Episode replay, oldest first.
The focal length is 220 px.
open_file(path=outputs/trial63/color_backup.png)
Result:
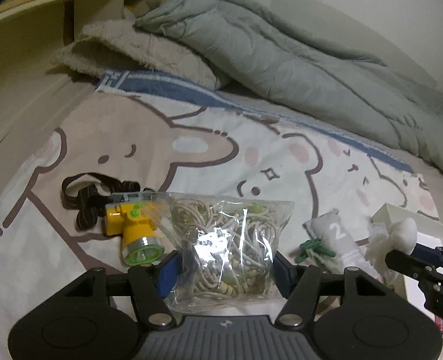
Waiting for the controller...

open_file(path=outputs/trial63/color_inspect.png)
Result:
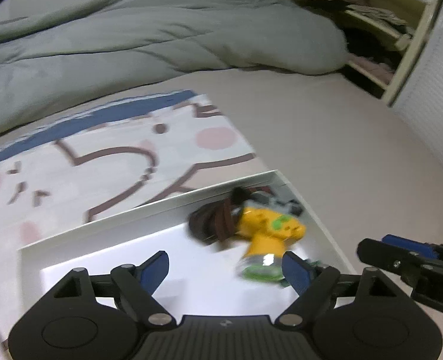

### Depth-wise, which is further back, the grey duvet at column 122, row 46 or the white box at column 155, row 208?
grey duvet

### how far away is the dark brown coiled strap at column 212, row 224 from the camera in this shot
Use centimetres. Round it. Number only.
23

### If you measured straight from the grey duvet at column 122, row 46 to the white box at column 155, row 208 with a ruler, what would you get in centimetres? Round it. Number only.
44

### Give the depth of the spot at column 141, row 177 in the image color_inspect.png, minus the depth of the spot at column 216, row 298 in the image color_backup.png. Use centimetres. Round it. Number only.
18

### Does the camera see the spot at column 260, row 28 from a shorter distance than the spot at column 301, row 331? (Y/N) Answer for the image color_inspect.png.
N.

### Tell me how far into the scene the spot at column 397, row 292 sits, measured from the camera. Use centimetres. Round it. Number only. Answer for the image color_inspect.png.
6

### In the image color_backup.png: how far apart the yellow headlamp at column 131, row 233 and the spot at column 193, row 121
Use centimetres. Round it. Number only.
28

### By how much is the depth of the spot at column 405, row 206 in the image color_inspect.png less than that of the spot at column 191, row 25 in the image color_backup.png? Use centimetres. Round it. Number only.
8

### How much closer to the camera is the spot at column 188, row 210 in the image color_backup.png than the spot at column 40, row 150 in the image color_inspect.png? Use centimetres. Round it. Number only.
11

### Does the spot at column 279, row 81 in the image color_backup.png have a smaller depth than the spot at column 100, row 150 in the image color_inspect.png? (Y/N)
N.

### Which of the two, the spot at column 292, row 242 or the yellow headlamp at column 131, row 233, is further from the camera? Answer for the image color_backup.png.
spot at column 292, row 242

